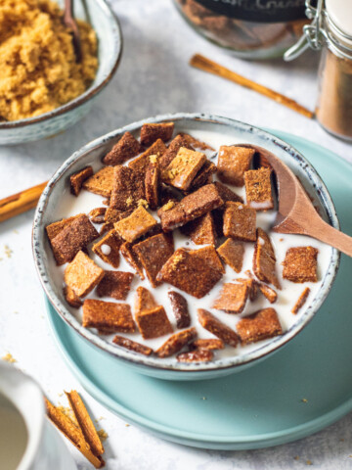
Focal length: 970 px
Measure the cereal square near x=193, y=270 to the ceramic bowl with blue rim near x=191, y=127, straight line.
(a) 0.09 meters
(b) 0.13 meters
(a) 0.09 meters

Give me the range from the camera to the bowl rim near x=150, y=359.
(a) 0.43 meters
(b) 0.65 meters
(a) 0.43 meters

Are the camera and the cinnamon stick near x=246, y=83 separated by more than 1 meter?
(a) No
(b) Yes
(a) No

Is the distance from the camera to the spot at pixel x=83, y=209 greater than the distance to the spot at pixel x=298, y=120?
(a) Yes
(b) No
(b) No

